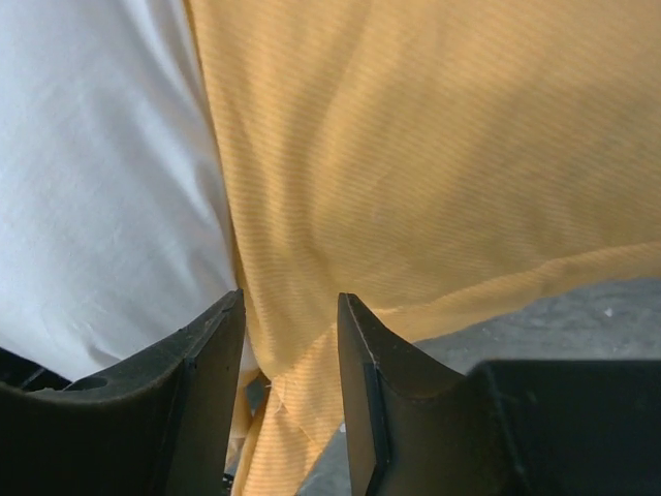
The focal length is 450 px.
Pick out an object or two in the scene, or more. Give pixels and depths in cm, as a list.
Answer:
- pillowcase [483, 155]: 15.5 cm

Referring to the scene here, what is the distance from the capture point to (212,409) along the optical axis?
96 mm

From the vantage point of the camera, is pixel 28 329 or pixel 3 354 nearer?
pixel 28 329

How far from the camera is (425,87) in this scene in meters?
0.143

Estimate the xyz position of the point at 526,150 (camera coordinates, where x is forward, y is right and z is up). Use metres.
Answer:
(0.154, 0.066, 0.033)

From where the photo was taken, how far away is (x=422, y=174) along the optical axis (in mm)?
158

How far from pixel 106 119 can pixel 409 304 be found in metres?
0.143

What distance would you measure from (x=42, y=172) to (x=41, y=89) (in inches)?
0.91

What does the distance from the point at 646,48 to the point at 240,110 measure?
0.126m

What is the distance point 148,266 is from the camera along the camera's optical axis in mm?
146

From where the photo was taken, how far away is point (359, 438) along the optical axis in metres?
0.086

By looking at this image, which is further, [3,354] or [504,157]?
[3,354]

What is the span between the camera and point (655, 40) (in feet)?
0.456

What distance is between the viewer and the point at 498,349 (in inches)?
13.70

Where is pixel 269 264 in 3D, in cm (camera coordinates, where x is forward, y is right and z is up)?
(17.1, -2.4, -0.6)

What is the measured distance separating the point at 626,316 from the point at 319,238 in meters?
0.276

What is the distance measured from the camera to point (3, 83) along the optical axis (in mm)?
116

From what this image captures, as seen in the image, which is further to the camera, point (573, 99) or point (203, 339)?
point (573, 99)
